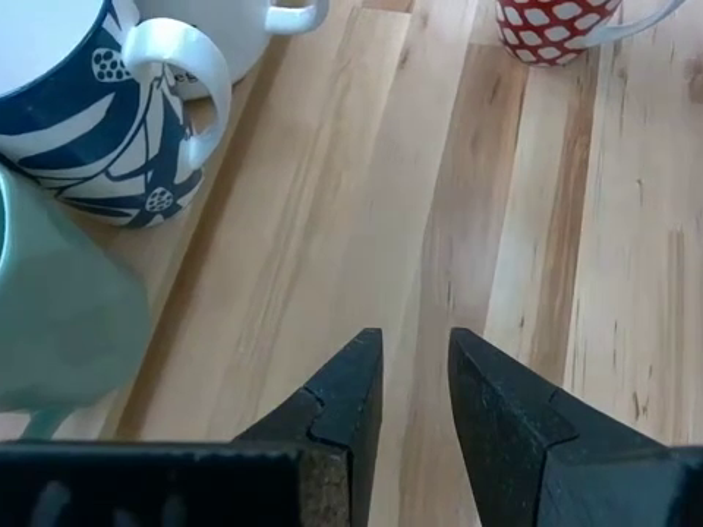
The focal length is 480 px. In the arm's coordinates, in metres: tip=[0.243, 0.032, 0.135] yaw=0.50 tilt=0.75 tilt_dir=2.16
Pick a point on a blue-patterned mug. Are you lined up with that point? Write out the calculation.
Blue-patterned mug: at (38, 79)
Going straight down, the gripper lands at: (423, 415)
Error right in the image ≈ -0.114 m
Error up in the image ≈ 0.085 m
Image right, in the arm's axes = (cos(yaw), sin(yaw)) = (cos(0.50), sin(0.50)) = (0.878, 0.479)
Image up, in the arm's axes = (-sin(yaw), cos(yaw)) = (-0.479, 0.878)
Move = error right · image right + error up · image up = -0.114 · (0.878, 0.479) + 0.085 · (-0.479, 0.878) = (-0.141, 0.020) m
Target = tip + move = (0.243, 0.032) + (-0.141, 0.020) = (0.102, 0.052) m
Distance to move = √((-0.141)² + 0.020²) = 0.142 m
Lined up (within 0.02 m)? 0.142 ≥ 0.02, so no
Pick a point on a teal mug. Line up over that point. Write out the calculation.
Teal mug: at (28, 315)
Going straight down, the gripper lands at: (423, 415)
Error right in the image ≈ -0.119 m
Error up in the image ≈ 0.017 m
Image right, in the arm's axes = (cos(yaw), sin(yaw)) = (cos(0.50), sin(0.50)) = (0.878, 0.479)
Image up, in the arm's axes = (-sin(yaw), cos(yaw)) = (-0.479, 0.878)
Move = error right · image right + error up · image up = -0.119 · (0.878, 0.479) + 0.017 · (-0.479, 0.878) = (-0.113, -0.042) m
Target = tip + move = (0.243, 0.032) + (-0.113, -0.042) = (0.130, -0.010) m
Distance to move = √((-0.113)² + (-0.042)²) = 0.121 m
Lined up before moving (within 0.02 m)? 0.121 ≥ 0.02, so no
